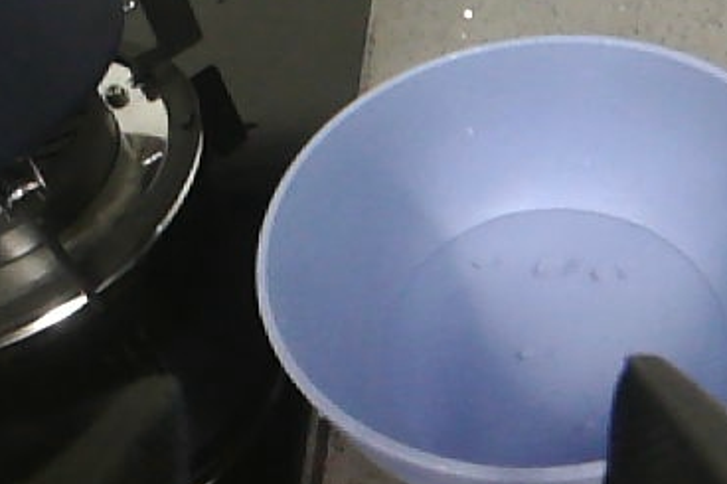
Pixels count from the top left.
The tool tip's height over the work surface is 6.3 in.
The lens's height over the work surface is 10.4 in.
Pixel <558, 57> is 2.5 in above the work surface.
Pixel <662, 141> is 1.7 in above the work surface.
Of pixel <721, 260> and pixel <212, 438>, pixel <721, 260> is higher.
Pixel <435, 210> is 1.0 in above the work surface.
